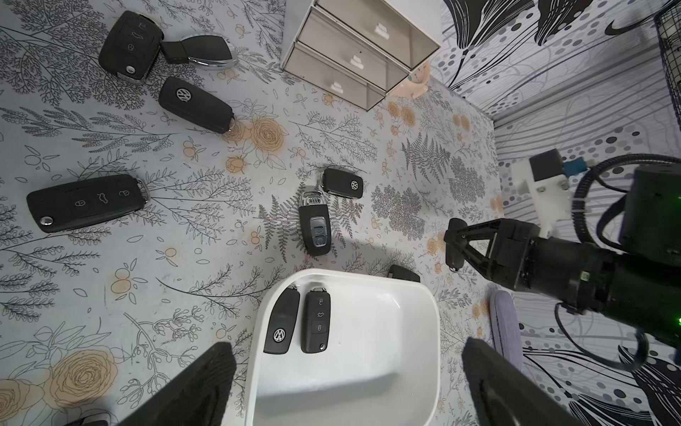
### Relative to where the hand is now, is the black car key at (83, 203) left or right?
left

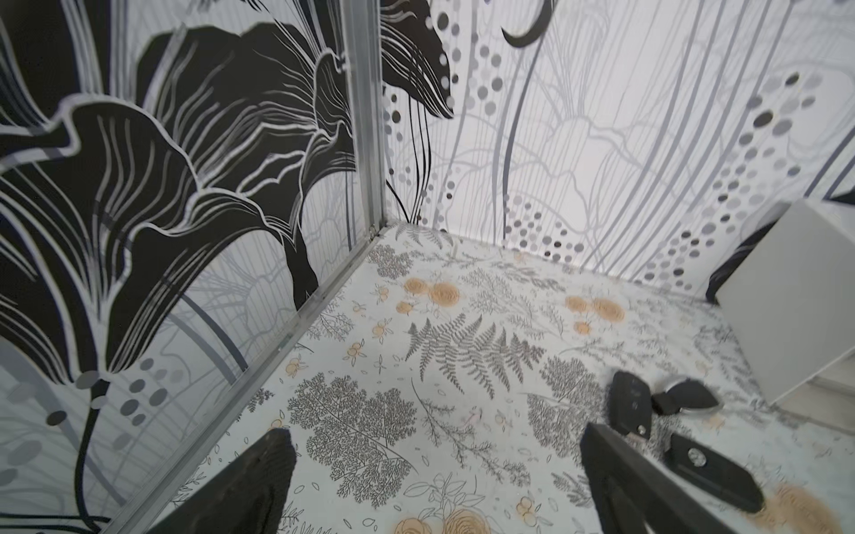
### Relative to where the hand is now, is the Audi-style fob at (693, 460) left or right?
right

